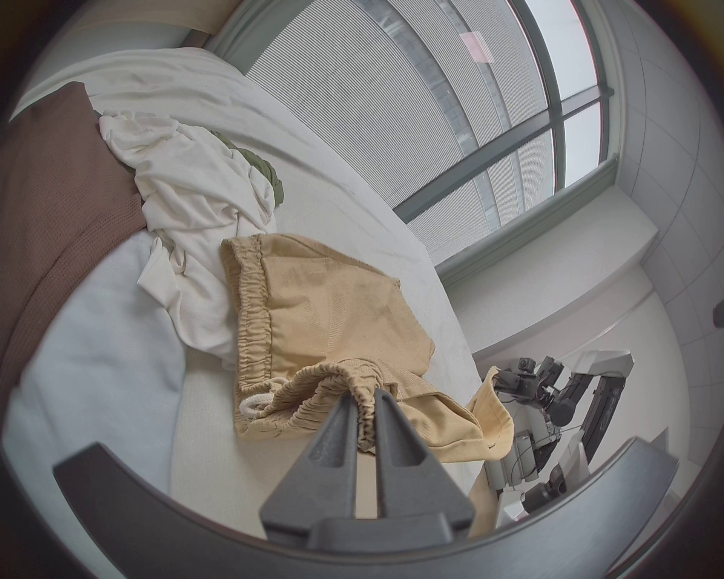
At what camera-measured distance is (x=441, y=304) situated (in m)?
0.953

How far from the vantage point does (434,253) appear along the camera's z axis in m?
1.738

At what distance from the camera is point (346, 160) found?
3.450 feet

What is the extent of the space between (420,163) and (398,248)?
84.3 centimetres

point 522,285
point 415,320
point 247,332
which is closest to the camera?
point 247,332

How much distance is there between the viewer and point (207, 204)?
0.136 m

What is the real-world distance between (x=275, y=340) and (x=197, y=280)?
0.261 ft

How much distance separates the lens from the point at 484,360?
2.067m

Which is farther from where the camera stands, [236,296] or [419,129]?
[419,129]

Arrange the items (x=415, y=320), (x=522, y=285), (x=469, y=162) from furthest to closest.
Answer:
(x=522, y=285), (x=469, y=162), (x=415, y=320)

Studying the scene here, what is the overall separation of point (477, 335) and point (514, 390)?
1.732 meters

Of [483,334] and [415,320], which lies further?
[483,334]

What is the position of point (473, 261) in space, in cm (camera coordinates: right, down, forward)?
(108.4, -28.5, 172.9)

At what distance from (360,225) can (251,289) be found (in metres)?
0.455

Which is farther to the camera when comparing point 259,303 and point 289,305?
point 289,305

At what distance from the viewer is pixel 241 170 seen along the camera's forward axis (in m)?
0.201

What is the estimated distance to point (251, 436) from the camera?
0.116 meters

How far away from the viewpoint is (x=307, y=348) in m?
0.175

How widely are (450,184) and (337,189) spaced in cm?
104.6

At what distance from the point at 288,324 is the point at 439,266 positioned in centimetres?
185.3

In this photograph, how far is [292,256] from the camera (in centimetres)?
22.1

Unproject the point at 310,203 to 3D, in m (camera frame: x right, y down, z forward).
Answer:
(-0.108, -0.182, 0.382)

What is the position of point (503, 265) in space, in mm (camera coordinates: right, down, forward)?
(1499, -259, 1784)
